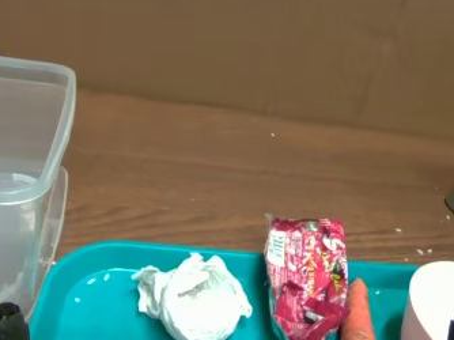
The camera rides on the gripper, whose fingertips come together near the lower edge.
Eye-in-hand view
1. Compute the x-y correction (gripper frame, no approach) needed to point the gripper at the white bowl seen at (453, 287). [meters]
right by 0.166 meters and down by 0.156 meters
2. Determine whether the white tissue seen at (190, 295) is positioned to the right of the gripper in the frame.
no
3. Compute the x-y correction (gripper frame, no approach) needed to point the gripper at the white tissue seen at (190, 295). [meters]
left by 0.030 meters and down by 0.123 meters
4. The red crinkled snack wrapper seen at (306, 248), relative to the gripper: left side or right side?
right
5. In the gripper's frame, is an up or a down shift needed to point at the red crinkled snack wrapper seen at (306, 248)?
down
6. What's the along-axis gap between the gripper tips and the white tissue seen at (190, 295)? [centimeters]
14.8 centimeters
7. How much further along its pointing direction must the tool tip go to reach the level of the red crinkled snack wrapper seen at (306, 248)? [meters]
0.214 meters
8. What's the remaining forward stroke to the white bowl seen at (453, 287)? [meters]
0.195 meters
